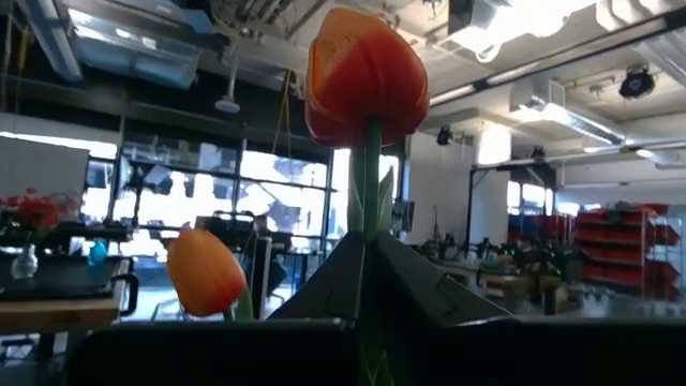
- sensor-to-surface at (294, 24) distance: 3.07 m
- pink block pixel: No pink block in this image
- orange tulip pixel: (367, 75)
